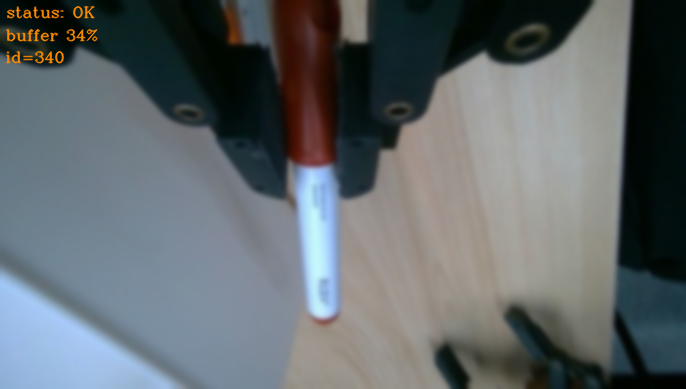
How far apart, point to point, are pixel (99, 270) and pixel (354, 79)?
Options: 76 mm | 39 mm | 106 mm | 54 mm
106 mm
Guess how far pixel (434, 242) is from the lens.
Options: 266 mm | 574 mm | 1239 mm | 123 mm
266 mm
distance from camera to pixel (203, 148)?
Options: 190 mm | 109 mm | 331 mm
190 mm
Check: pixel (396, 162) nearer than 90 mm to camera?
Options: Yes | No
No
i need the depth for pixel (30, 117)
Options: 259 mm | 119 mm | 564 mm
119 mm
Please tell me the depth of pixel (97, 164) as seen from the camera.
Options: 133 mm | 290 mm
133 mm
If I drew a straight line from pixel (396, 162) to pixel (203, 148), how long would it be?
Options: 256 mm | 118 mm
118 mm
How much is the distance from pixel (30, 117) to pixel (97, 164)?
24 mm
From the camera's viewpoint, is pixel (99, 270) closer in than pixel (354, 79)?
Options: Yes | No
No
